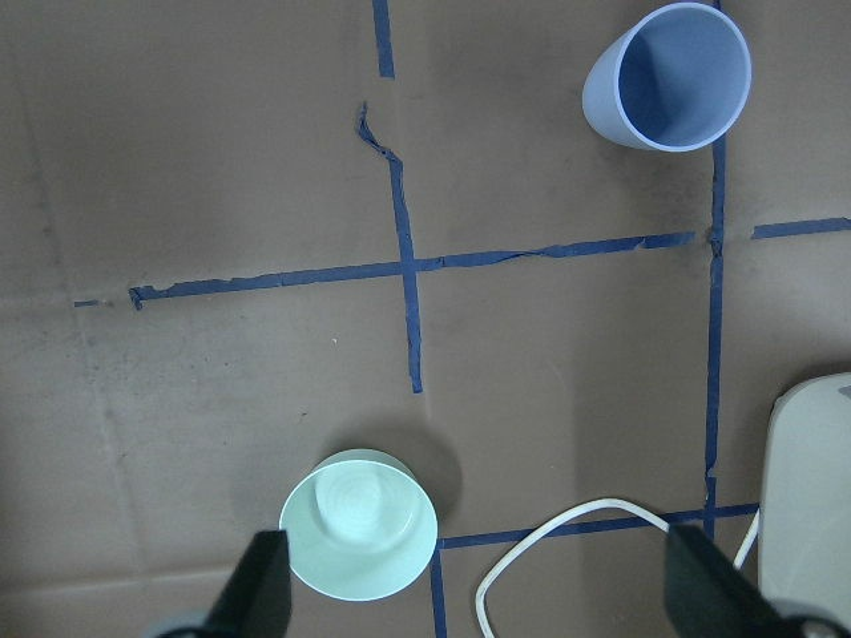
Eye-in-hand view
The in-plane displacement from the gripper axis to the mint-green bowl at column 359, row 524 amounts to 70 mm left and 143 mm down.
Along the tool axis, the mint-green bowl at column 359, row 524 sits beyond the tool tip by 335 mm.
